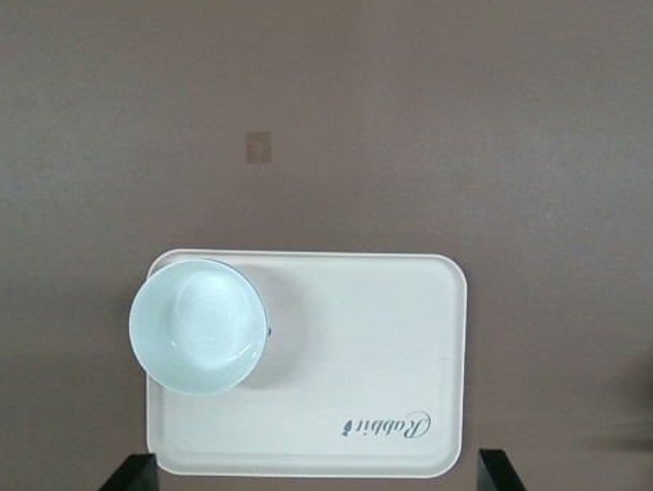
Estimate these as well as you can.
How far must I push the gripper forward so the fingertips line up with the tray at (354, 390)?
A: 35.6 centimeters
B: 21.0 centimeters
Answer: A: 35.6 centimeters
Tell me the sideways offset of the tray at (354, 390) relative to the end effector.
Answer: Right: 1.0 centimeters
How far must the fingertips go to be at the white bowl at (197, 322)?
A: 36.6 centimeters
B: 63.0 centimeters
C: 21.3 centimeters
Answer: A: 36.6 centimeters
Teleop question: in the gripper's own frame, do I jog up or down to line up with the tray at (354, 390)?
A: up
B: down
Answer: B: down
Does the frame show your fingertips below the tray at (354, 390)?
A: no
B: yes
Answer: B: yes
